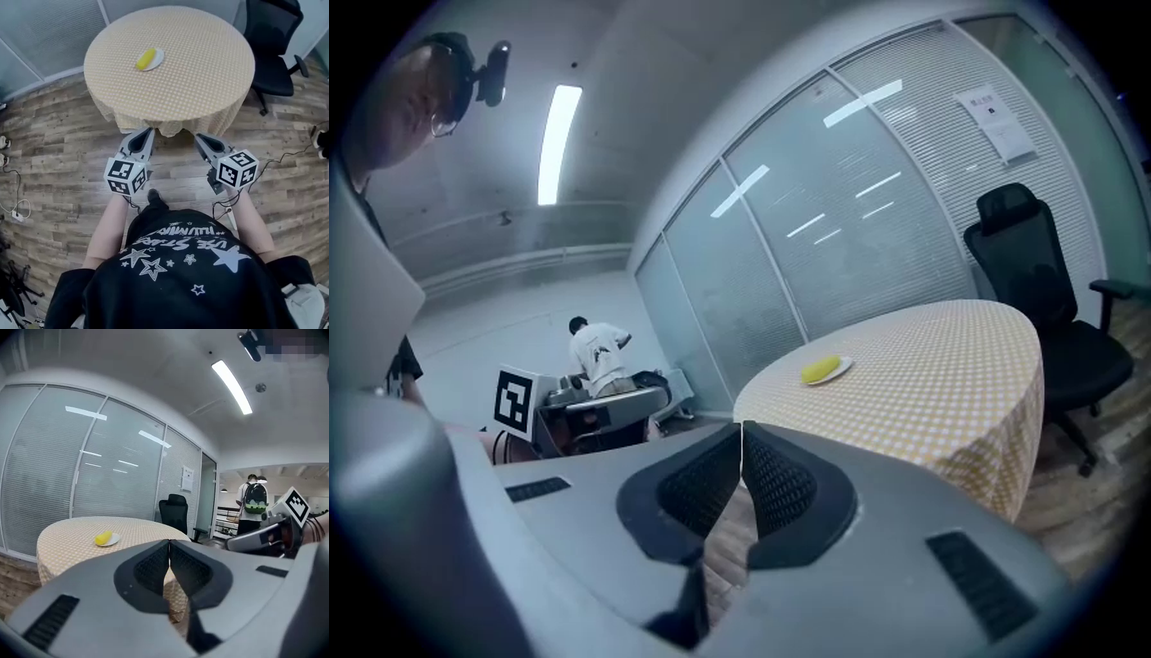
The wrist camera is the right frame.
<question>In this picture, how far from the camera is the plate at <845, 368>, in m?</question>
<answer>0.531 m.</answer>
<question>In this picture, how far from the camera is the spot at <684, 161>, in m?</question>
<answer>1.501 m.</answer>
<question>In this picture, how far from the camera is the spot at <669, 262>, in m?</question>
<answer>2.064 m.</answer>
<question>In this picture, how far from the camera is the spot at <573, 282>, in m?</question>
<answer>2.268 m.</answer>
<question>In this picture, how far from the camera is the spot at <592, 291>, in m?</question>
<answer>2.411 m.</answer>
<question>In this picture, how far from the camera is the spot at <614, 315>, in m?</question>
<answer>2.532 m.</answer>
